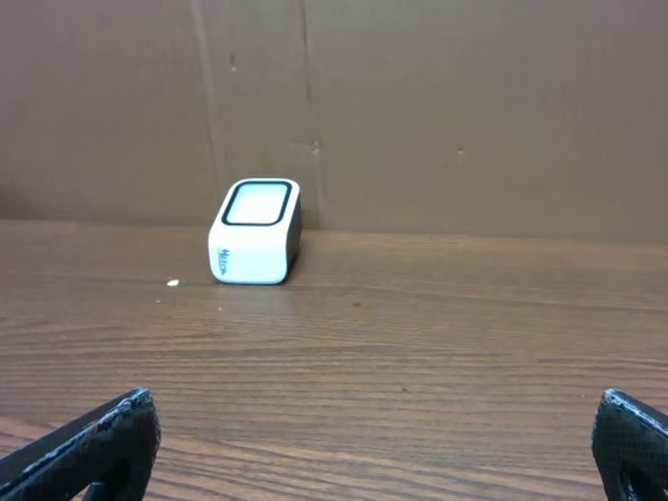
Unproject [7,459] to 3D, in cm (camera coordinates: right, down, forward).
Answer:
(-4.6, 3.0, 6.8)

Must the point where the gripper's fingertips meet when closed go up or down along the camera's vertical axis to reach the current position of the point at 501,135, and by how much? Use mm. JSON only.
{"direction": "up", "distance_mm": 180}

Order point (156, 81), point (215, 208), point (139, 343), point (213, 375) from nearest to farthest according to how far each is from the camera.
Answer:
point (213, 375)
point (139, 343)
point (156, 81)
point (215, 208)

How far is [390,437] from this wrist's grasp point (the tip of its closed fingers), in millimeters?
242

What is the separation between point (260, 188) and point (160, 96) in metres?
0.214

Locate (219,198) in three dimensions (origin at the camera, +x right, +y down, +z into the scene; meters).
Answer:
(-0.167, -0.077, 0.683)

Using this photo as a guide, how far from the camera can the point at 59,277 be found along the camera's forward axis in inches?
22.45

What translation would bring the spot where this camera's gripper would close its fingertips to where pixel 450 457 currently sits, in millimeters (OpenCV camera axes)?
(70, 104, 201)

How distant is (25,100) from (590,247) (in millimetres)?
825

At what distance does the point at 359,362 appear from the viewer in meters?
0.390

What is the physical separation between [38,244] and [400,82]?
548 millimetres

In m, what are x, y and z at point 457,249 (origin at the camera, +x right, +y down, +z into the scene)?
(0.162, -0.001, 0.579)

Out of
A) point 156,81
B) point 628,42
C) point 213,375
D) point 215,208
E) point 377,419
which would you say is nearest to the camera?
point 377,419

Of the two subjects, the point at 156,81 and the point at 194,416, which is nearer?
the point at 194,416

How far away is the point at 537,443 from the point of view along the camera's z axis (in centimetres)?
29.8

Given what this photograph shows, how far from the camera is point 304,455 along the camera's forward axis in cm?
30.7

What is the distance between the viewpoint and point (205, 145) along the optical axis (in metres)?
0.653

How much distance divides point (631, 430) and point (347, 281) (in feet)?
1.456

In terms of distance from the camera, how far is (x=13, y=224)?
75.4cm

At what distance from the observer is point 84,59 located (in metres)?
0.643

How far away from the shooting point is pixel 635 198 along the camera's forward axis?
54.5 centimetres

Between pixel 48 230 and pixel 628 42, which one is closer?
pixel 628 42

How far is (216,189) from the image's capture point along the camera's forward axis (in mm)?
679

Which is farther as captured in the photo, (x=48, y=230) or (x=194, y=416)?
(x=48, y=230)

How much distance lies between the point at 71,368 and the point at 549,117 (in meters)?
0.571

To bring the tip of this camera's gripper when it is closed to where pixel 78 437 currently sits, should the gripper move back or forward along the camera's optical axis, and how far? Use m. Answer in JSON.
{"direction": "back", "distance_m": 0.020}

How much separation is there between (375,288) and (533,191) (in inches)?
10.14
